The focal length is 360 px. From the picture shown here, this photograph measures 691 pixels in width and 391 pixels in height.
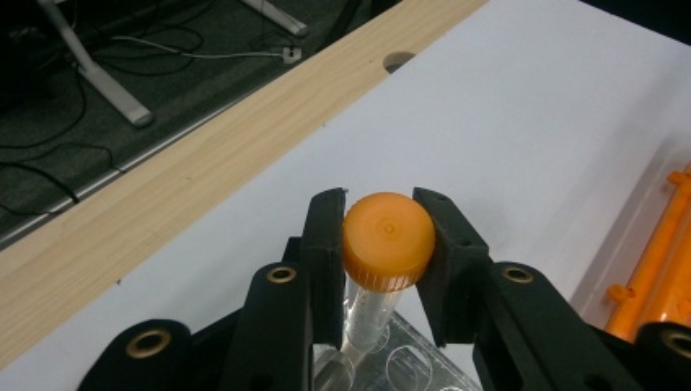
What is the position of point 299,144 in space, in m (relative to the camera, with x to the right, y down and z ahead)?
(-0.040, -0.045, 0.309)

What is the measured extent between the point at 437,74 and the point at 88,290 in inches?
14.25

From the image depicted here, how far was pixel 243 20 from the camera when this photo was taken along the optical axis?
1.544m

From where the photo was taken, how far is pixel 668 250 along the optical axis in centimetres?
22.5

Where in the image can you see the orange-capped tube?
(383, 261)

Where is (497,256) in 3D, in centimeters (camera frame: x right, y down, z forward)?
(11.2, 4.5, 26.0)

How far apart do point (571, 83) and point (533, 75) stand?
0.128 ft

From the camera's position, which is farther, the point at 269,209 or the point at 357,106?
the point at 357,106

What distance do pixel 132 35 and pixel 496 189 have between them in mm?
1680

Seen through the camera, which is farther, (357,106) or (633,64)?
(633,64)

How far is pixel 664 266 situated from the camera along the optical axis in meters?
0.213

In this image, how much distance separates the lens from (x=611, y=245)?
0.884ft

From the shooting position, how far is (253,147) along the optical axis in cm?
33.3

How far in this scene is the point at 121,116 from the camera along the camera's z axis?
4.012 feet

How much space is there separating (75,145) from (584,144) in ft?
4.540

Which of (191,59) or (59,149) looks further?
(191,59)

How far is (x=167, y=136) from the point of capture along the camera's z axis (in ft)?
3.902

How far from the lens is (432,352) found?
0.154m
